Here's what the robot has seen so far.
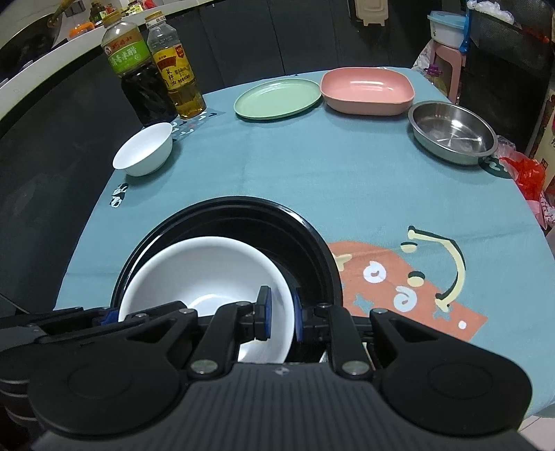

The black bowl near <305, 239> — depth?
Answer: 15.3 cm
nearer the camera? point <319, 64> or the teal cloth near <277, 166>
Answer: The teal cloth near <277, 166>
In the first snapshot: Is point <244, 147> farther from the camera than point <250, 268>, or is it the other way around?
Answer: Point <244, 147>
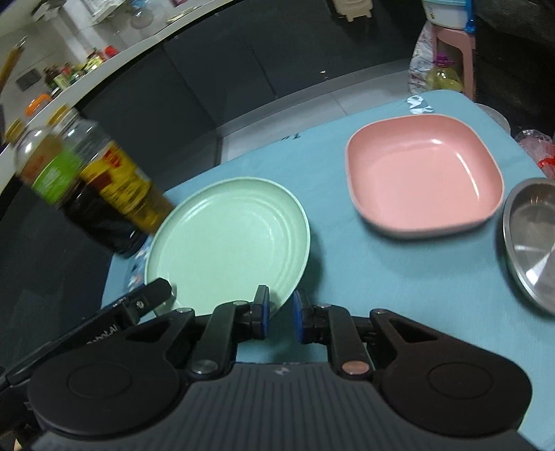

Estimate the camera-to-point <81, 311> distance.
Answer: 35.8 cm
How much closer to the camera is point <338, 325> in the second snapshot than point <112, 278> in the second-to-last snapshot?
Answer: 16.3 cm
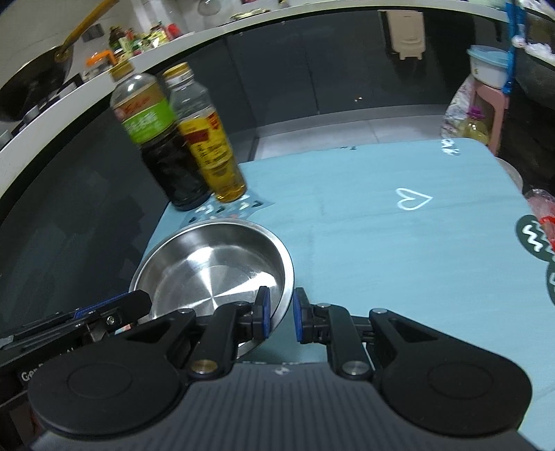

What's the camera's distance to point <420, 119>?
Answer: 131.3 cm
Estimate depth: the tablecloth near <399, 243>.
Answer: 26.8 cm
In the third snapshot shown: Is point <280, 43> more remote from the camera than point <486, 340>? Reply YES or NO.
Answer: YES
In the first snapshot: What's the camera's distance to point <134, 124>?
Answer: 59.8 cm
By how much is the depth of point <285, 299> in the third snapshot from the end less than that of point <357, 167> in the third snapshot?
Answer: 24.8 cm
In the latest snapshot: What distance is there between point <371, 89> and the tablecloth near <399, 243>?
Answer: 132.8 cm
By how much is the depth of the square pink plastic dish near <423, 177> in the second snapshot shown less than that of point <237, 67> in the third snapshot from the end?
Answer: 112.1 cm
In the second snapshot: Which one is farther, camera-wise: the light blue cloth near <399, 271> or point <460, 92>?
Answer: Point <460, 92>
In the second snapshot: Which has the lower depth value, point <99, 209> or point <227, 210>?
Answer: Point <227, 210>
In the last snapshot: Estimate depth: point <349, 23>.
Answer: 96.7 cm
